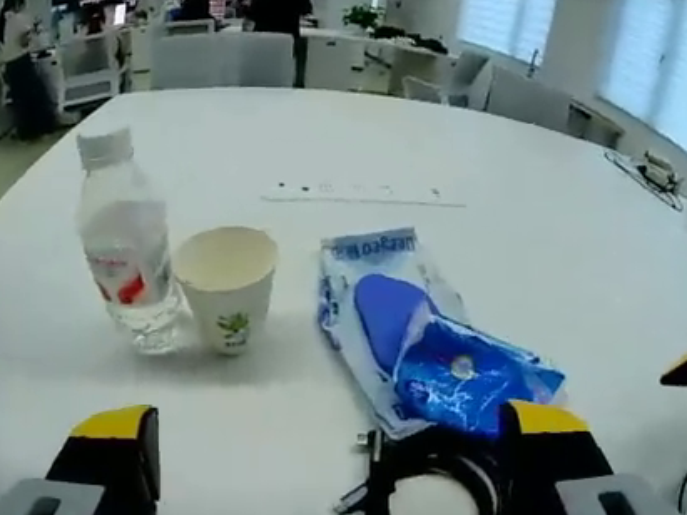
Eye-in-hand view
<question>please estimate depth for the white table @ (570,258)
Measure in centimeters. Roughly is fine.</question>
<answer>44 centimeters</answer>
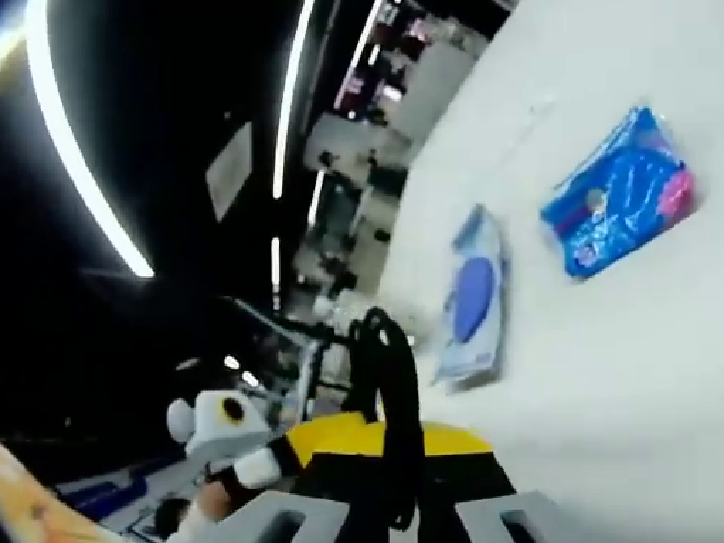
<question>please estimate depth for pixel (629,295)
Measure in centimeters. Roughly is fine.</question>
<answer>13 centimeters</answer>
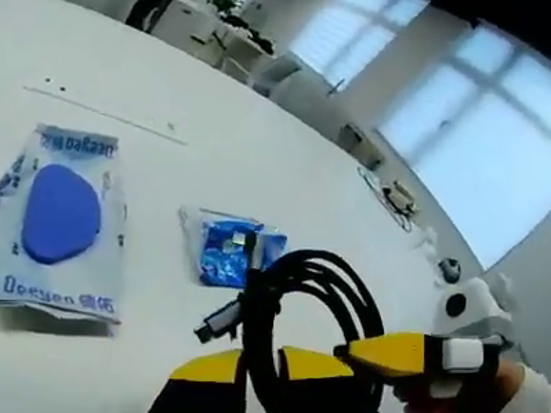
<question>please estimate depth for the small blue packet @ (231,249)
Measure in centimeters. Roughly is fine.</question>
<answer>33 centimeters</answer>
